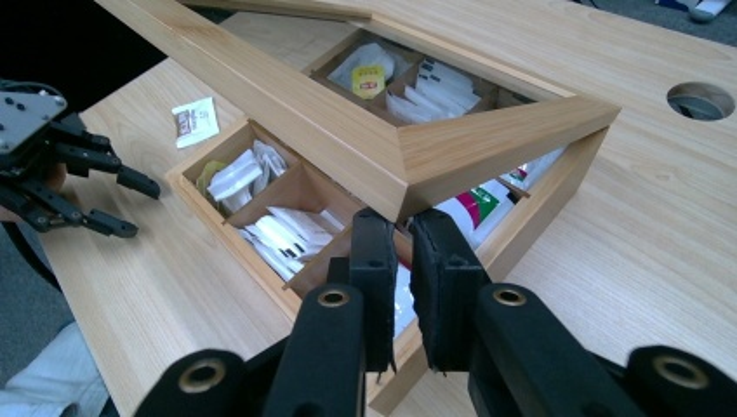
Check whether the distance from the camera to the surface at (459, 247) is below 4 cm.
No
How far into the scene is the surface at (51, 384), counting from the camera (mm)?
363 mm
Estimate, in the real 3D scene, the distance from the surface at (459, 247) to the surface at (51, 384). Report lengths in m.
0.461 m
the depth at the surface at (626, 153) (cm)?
31.9 cm
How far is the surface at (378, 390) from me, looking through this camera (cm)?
19.1 cm
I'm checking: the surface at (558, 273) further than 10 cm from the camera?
Yes
